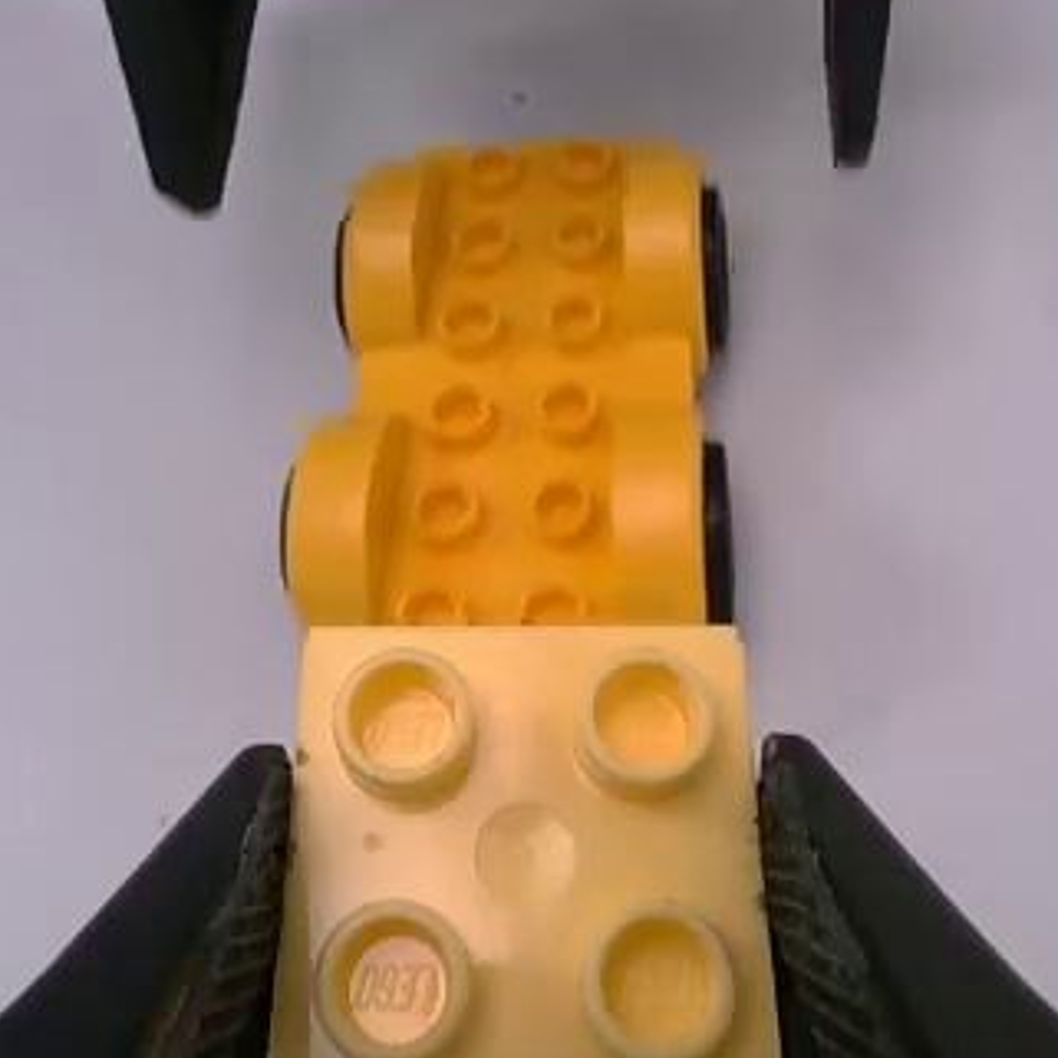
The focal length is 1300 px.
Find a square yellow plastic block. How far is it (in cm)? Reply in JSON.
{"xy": [525, 884], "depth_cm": 8.8}
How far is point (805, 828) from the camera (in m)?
0.08
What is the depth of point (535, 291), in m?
0.20
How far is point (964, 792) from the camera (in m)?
0.17
